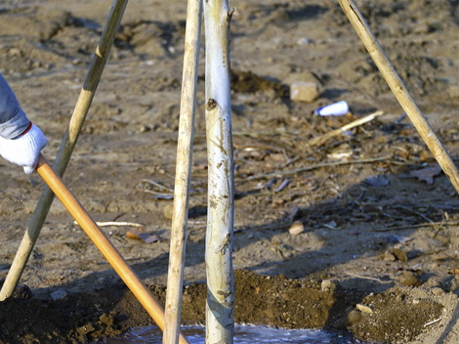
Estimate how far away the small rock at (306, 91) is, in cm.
778.1
